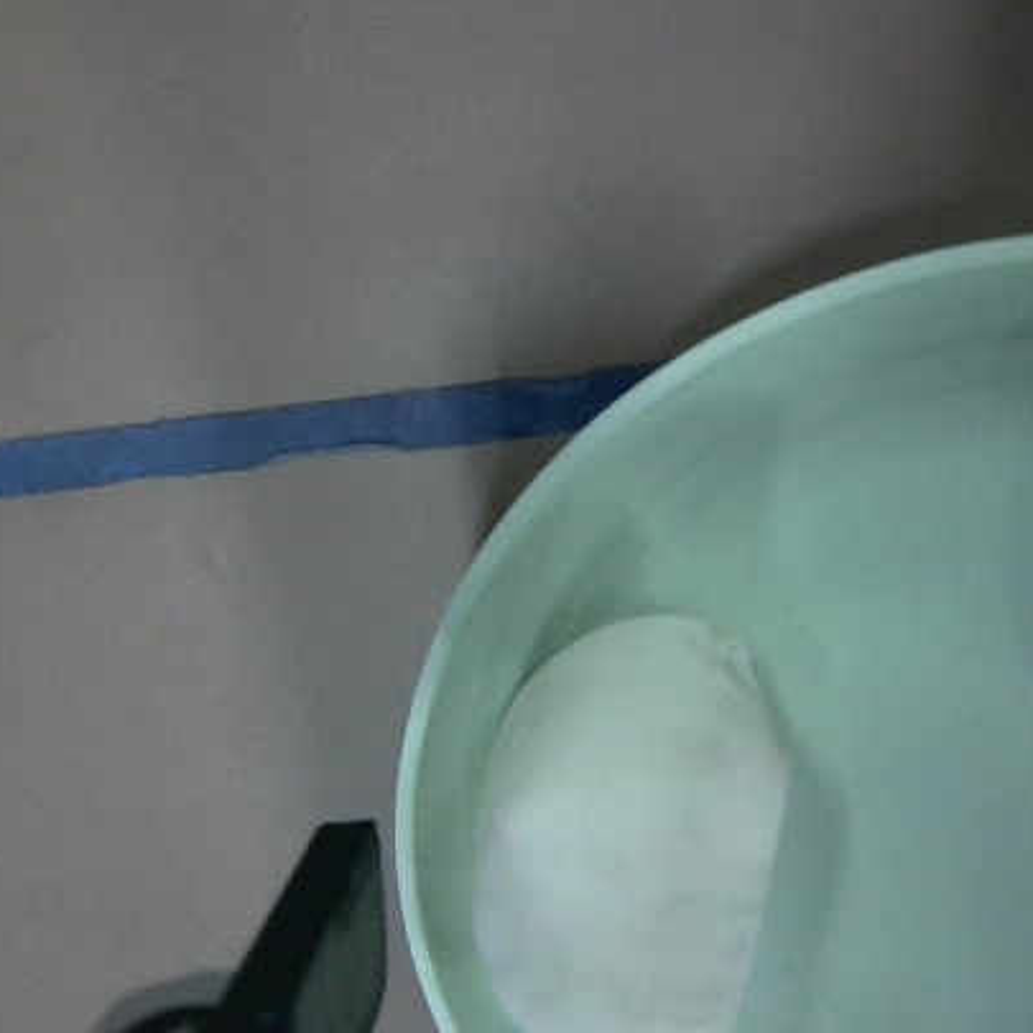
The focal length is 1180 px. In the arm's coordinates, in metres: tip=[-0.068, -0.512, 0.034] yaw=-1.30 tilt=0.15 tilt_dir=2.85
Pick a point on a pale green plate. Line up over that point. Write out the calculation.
Pale green plate: pixel (988, 490)
Where the gripper would land: (735, 757)
Error right in the picture ≈ 0.039 m
Error up in the picture ≈ 0.040 m
Picture right, in the arm's axes = (cos(yaw), sin(yaw)) = (cos(-1.30), sin(-1.30)) = (0.267, -0.964)
Picture up, in the arm's axes = (-sin(yaw), cos(yaw)) = (0.964, 0.267)
Move = error right × picture right + error up × picture up = 0.039 × (0.267, -0.964) + 0.040 × (0.964, 0.267) = (0.049, -0.027) m
New position = tip + move = (-0.068, -0.512) + (0.049, -0.027) = (-0.019, -0.539) m
Distance to move = √(0.049² + (-0.027)²) = 0.056 m
Lined up to begin with (within 0.02 m)? 0.056 ≥ 0.02, so no
